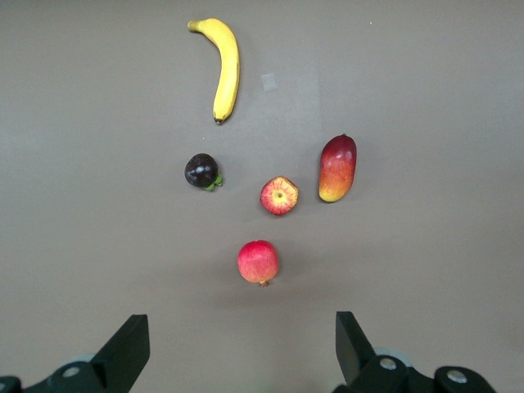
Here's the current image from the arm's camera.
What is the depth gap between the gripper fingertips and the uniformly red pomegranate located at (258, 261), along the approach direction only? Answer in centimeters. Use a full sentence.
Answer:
The gripper's remaining advance to be level with the uniformly red pomegranate located at (258, 261) is 39.6cm.
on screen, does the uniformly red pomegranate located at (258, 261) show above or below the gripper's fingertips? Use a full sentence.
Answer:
The uniformly red pomegranate located at (258, 261) appears above the gripper's fingertips in the photo.
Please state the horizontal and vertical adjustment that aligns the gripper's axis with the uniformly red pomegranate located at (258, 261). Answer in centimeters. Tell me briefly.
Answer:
It's 0.2cm to the left and 8.2cm down.
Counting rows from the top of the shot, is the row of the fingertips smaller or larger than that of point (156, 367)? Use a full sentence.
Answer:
The row number is smaller for the fingertips.
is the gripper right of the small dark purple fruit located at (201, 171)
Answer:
Yes
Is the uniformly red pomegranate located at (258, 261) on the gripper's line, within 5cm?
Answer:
No
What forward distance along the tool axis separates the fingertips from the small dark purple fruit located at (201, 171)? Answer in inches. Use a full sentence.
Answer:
Along the tool axis, the small dark purple fruit located at (201, 171) sits beyond the tool tip by 16.0in.
